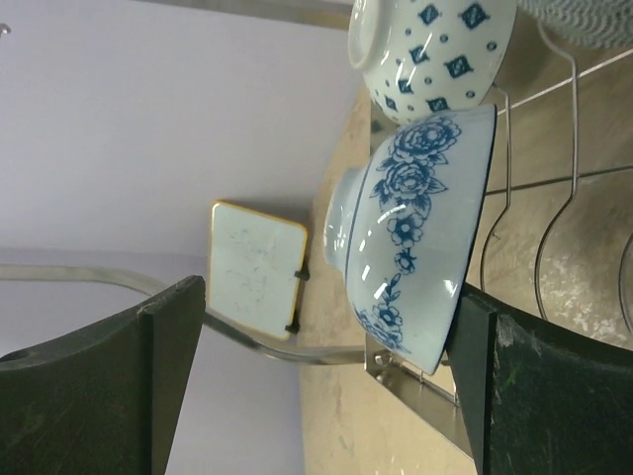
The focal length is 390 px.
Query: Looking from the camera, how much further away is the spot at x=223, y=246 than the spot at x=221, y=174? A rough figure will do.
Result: 0.13 metres
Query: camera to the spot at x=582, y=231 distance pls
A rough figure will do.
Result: 0.20 metres
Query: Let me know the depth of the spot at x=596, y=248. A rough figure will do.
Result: 0.19 metres
